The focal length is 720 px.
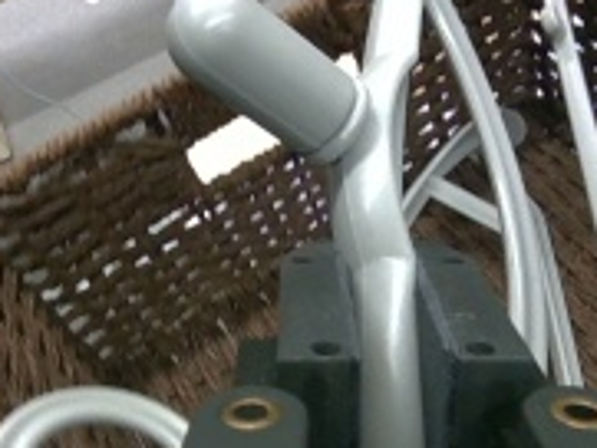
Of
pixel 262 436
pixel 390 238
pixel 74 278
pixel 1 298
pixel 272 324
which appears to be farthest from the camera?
pixel 272 324

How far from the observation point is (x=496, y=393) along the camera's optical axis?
3.00 inches

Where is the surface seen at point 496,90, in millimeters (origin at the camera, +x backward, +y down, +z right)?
(-336, -62, 93)

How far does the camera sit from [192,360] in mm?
313

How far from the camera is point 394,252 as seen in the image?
10.0cm

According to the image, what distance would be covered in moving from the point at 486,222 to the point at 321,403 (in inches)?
9.63

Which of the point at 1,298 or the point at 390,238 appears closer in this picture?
the point at 390,238

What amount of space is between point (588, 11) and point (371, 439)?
24.9 cm

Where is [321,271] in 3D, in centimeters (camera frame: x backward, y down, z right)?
(-10.2, 0.7, 0.3)

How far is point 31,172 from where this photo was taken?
0.253 meters

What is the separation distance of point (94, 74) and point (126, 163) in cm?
165.3

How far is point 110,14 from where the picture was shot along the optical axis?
2.010 meters

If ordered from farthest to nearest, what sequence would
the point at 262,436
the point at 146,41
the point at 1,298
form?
1. the point at 146,41
2. the point at 1,298
3. the point at 262,436

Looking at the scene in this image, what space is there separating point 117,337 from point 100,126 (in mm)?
99

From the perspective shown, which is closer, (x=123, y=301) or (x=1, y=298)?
(x=1, y=298)

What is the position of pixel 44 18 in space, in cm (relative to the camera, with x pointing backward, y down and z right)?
(-209.4, -59.2, -72.9)

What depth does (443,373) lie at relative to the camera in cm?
7.9

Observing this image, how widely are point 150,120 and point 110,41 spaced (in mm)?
1768

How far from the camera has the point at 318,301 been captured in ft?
0.301

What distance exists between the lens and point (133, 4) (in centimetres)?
201.3

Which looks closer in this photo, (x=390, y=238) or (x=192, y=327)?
(x=390, y=238)

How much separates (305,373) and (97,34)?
2.021 m

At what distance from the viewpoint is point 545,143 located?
0.343m
